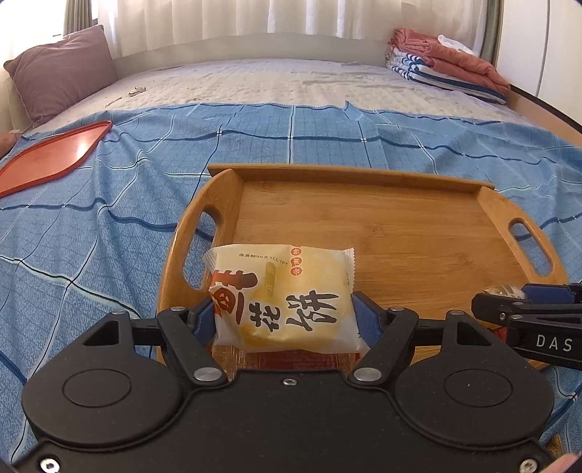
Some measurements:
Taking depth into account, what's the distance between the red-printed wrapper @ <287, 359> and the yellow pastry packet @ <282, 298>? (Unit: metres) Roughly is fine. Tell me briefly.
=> Around 0.04 m, point to point.
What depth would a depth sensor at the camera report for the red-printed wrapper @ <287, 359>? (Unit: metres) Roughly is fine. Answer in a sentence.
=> The red-printed wrapper @ <287, 359> sits about 0.14 m away.
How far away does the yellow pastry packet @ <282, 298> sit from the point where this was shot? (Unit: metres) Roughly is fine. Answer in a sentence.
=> It's about 0.14 m away.
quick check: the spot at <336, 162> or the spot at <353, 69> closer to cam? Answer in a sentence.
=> The spot at <336, 162> is nearer the lens.
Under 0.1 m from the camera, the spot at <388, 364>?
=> yes
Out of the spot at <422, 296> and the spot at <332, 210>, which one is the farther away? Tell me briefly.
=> The spot at <332, 210>, by depth.
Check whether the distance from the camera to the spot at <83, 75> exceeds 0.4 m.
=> yes
